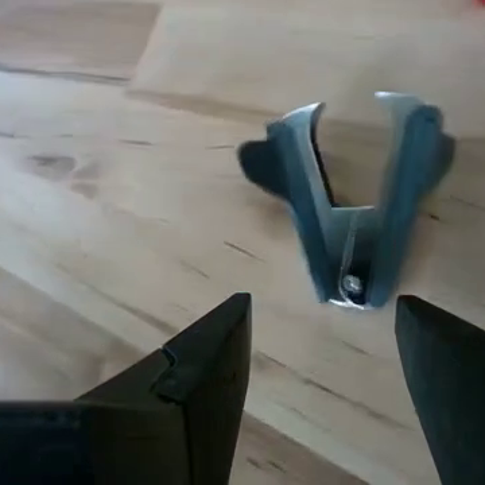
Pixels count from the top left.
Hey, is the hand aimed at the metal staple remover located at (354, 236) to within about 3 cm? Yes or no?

yes

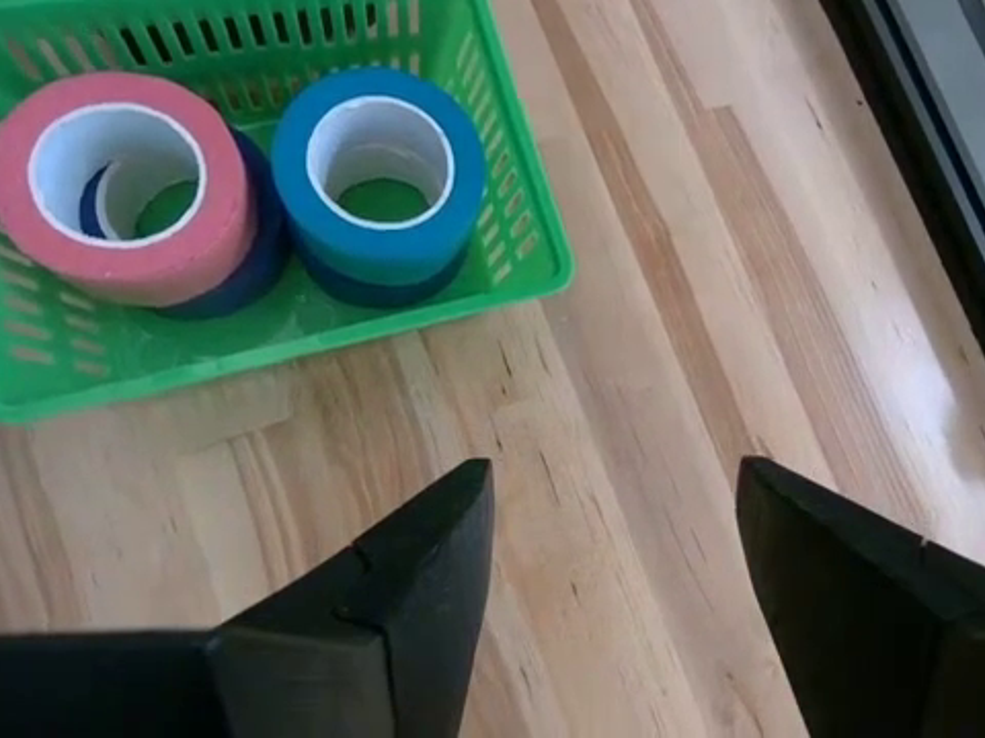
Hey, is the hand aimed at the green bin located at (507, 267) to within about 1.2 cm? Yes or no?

no

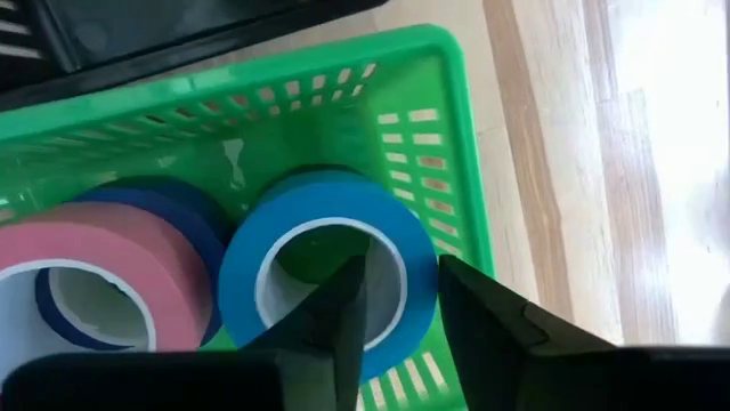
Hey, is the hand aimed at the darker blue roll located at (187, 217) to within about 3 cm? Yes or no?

no

